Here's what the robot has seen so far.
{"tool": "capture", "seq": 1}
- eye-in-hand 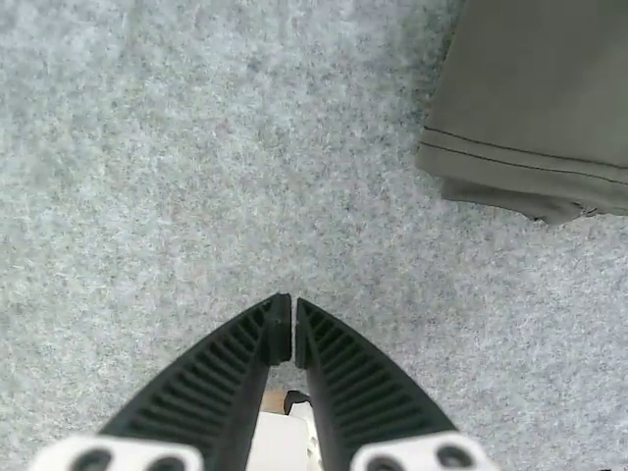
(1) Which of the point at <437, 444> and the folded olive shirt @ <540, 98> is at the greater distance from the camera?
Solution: I think the folded olive shirt @ <540, 98>.
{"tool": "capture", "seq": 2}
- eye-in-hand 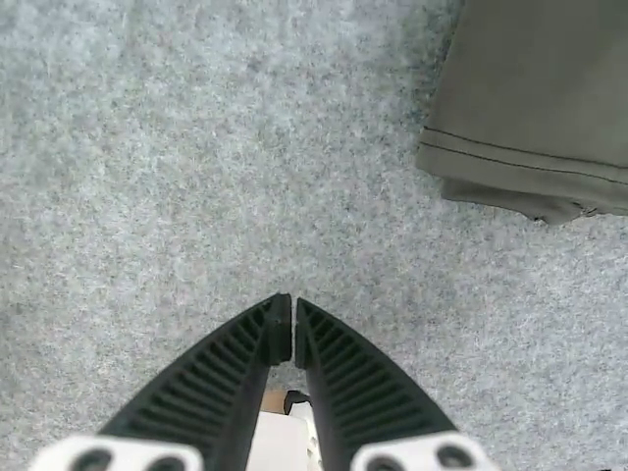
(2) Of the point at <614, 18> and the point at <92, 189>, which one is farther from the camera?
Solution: The point at <92, 189> is farther.
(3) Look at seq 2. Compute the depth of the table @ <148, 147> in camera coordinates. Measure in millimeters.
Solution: The camera is 220 millimeters from the table @ <148, 147>.
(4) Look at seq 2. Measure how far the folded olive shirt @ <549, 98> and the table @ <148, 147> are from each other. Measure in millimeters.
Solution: Roughly 188 millimeters in a straight line.
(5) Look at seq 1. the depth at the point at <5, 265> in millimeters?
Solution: Approximately 239 millimeters.
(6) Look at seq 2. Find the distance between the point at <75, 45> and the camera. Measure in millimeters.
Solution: Roughly 205 millimeters from the viewpoint.
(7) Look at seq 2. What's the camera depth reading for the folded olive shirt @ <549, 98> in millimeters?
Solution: 193 millimeters, roughly.
